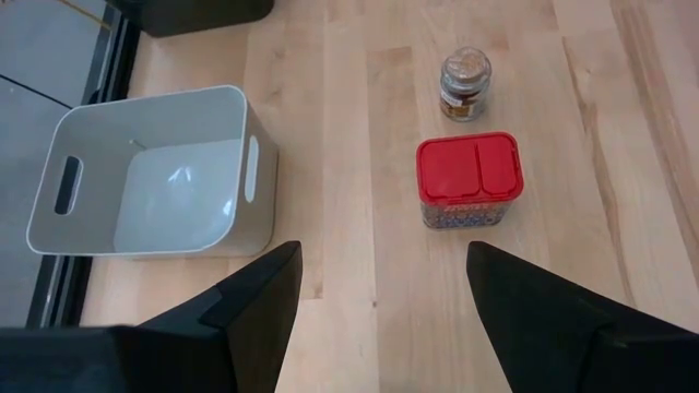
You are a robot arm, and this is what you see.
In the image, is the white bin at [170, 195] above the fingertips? Yes.
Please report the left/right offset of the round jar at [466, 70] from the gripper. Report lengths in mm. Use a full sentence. The horizontal offset in the image from the tool tip to the round jar at [466, 70] is 79 mm right.
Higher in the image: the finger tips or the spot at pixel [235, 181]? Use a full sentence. In the image, the spot at pixel [235, 181] appears higher than the finger tips.
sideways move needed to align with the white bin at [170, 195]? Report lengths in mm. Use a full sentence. Compared with the fingertips, the white bin at [170, 195] sits off to the side by 201 mm left.
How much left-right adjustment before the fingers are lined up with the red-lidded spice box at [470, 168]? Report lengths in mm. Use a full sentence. The arm's lateral step to align the jaws with the red-lidded spice box at [470, 168] is 66 mm right.
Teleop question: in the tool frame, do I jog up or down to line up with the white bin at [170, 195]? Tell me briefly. The gripper should go down.
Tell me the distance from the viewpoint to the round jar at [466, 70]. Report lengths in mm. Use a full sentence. The image puts the round jar at [466, 70] at a depth of 277 mm.
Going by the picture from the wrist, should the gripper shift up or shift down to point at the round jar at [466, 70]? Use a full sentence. To be aimed dead at the round jar at [466, 70], I should move in my camera view up.
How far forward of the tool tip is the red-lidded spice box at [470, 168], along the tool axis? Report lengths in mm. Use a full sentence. To be level with the red-lidded spice box at [470, 168], the gripper must still advance 126 mm.
